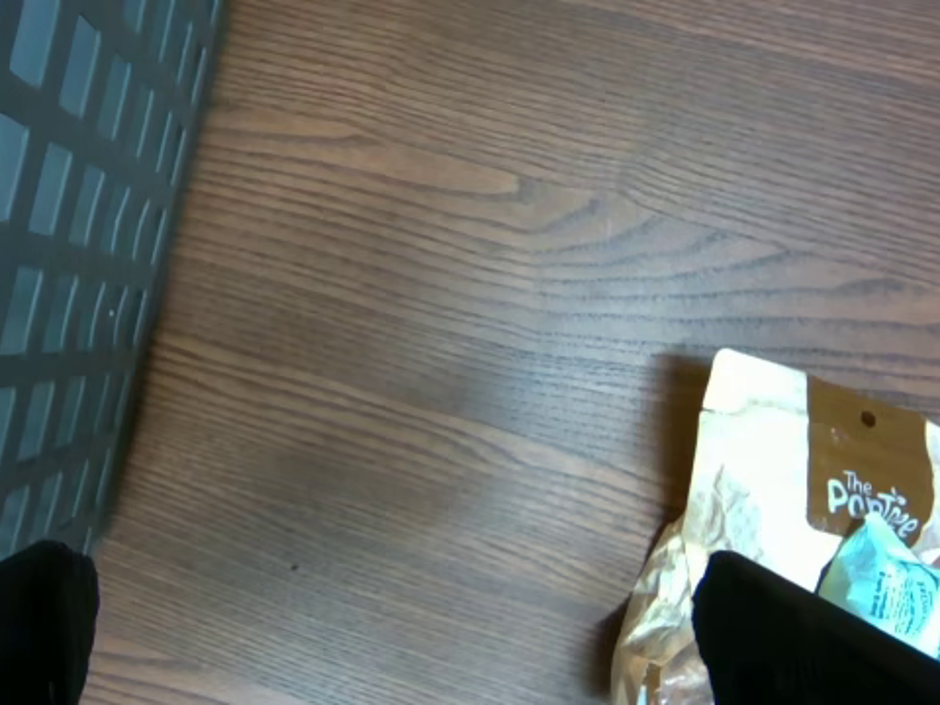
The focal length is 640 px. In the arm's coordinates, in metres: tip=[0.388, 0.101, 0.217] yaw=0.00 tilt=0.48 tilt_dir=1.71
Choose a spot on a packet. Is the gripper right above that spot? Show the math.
Packet: pixel (905, 596)
Spot straight below the gripper: (416, 429)
Error right in the image ≈ 0.187 m
Error up in the image ≈ -0.054 m
Image right, in the arm's axes = (cos(yaw), sin(yaw)) = (cos(0.00), sin(0.00)) = (1.000, 0.000)
Image up, in the arm's axes = (-sin(yaw), cos(yaw)) = (0.000, 1.000)
Move = error right * image right + error up * image up = 0.187 * (1.000, 0.000) + (-0.054) * (0.000, 1.000) = (0.187, -0.054) m
Goal = tip + move = (0.388, 0.101) + (0.187, -0.054) = (0.575, 0.047) m
Length of the move = sqrt(0.187^2 + (-0.054)^2) = 0.195 m
Lined up (within 0.02 m)? 0.195 >= 0.02, so no
